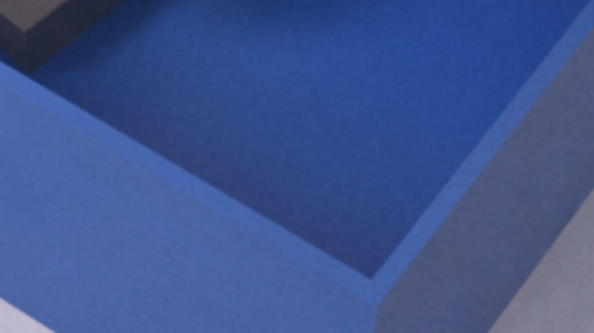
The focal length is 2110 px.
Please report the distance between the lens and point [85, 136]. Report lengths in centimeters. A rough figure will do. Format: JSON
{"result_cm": 75}
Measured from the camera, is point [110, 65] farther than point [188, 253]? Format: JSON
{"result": true}
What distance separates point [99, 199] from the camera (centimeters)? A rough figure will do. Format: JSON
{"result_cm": 78}
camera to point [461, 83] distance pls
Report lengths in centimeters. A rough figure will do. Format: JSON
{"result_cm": 98}
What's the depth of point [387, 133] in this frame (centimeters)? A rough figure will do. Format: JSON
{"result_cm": 96}
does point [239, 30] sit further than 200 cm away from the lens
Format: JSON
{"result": false}
